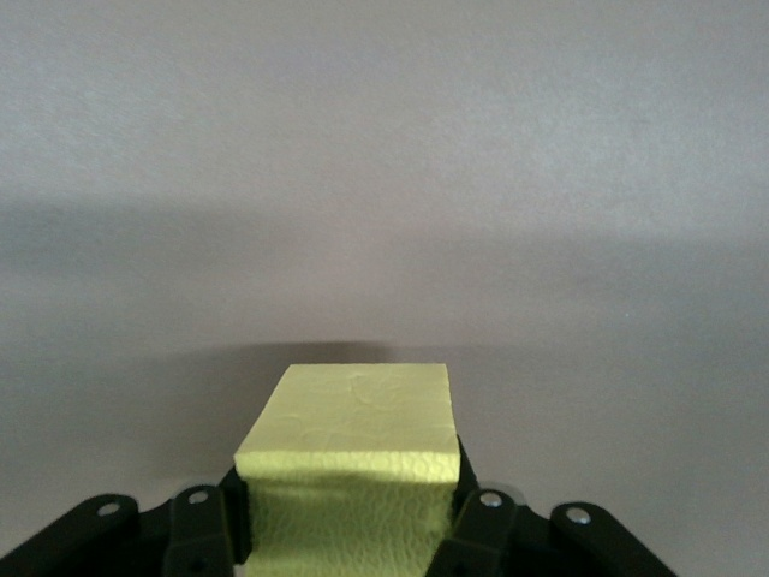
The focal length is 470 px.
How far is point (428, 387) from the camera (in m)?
0.162
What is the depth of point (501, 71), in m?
0.201
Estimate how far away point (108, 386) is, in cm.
21.5
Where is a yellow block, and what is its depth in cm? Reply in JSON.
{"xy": [349, 457], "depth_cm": 12.3}
